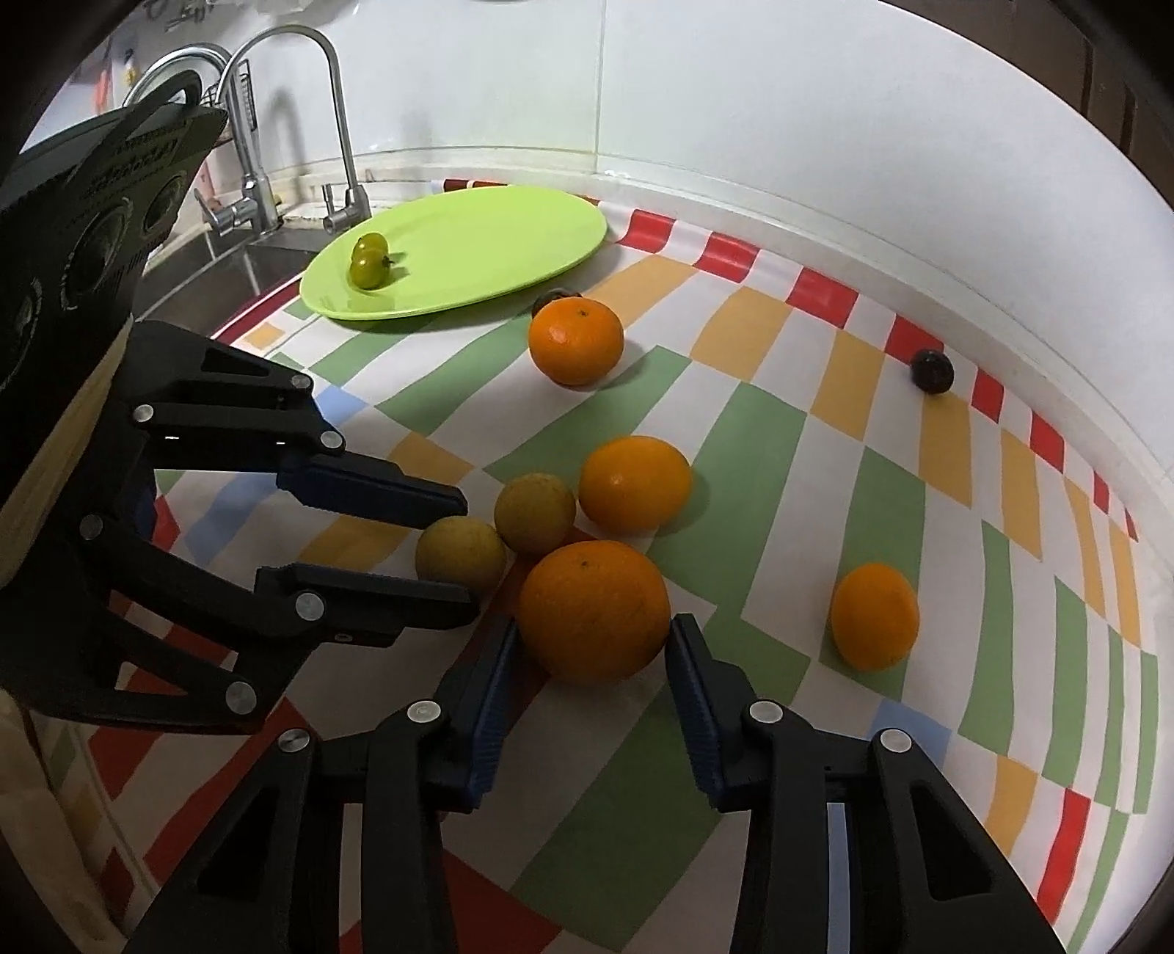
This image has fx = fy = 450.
Is the yellow fruit at <536, 505>'s width under 40 millimeters? -> yes
If I'm looking through this camera, how far away is the green plate (mm)? No need to be exact. Just the number. -> 277
